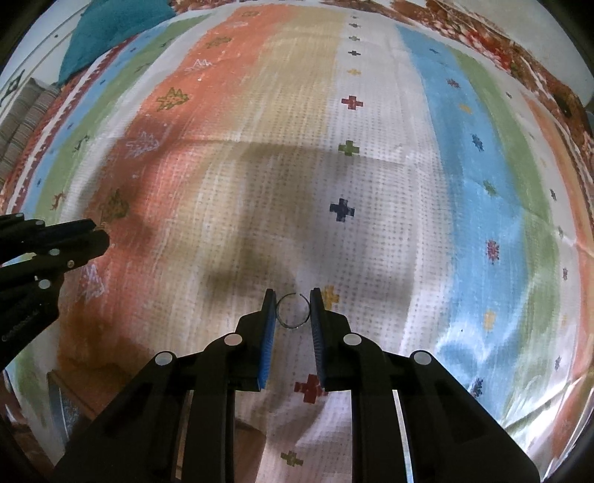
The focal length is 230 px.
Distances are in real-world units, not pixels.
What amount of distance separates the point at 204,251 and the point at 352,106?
0.565ft

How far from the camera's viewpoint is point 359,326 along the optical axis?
0.13 metres

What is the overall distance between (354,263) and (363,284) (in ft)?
0.05

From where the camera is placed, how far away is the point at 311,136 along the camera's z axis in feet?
0.54

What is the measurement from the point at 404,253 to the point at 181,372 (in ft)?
0.45

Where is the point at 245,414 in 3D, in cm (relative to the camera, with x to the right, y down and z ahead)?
(-3.3, 10.9, 11.3)

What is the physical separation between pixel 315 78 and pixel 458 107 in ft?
0.56

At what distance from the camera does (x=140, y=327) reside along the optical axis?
125 millimetres

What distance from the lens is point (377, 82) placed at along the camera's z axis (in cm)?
18.6

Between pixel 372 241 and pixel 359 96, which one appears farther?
pixel 359 96

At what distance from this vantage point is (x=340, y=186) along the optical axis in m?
0.15

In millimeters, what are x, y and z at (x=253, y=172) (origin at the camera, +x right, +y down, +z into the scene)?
(-31, -51, 156)

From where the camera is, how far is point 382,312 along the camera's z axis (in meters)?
0.13

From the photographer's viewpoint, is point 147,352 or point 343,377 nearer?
point 343,377

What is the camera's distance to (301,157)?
0.521ft

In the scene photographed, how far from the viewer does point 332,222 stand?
14.4 centimetres

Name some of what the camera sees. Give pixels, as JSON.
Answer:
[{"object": "silver open ring", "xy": [293, 327]}]

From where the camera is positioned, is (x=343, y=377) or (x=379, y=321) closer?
(x=343, y=377)
